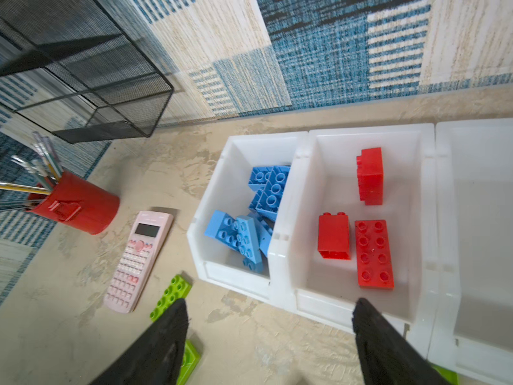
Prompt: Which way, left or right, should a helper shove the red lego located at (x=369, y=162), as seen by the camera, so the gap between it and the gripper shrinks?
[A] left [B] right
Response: A

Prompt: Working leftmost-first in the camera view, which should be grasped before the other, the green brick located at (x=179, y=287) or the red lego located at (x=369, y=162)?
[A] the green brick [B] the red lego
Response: A

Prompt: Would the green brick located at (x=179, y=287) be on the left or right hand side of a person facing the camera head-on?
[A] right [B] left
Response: A

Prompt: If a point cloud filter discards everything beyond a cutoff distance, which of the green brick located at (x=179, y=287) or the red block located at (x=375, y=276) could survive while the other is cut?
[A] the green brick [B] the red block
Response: B

